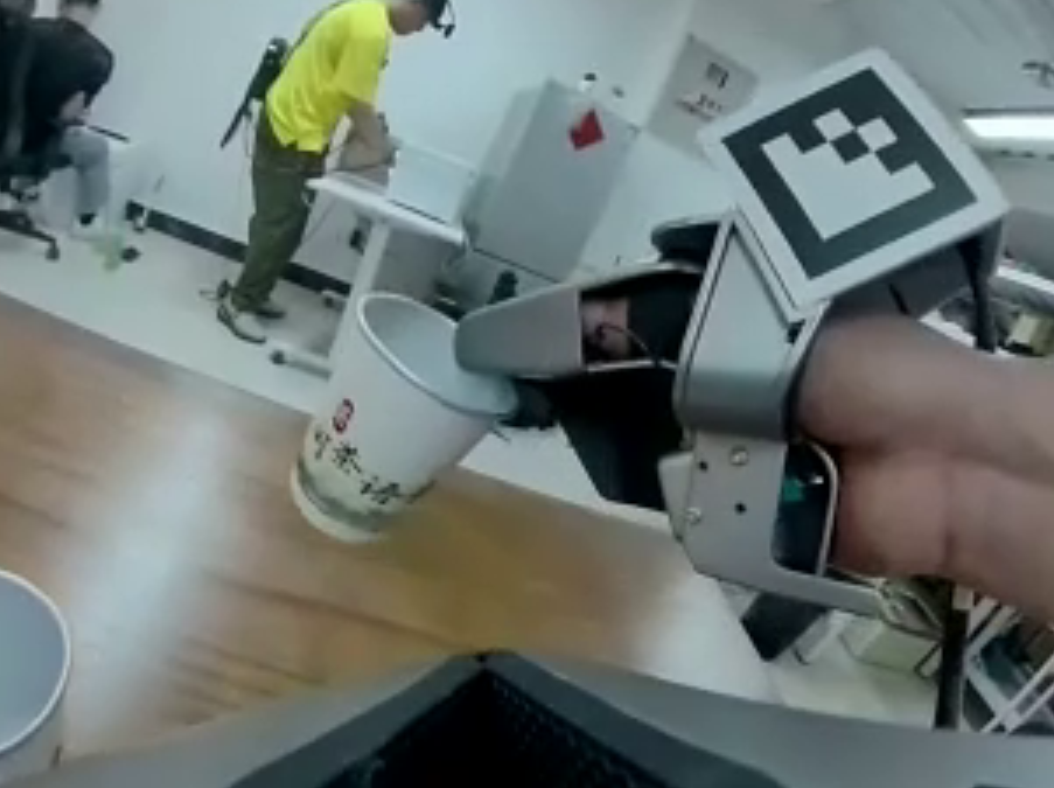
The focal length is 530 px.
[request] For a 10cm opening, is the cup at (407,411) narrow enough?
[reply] Yes
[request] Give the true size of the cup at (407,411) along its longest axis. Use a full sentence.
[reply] The estimated length of the cup at (407,411) is 9.6cm.
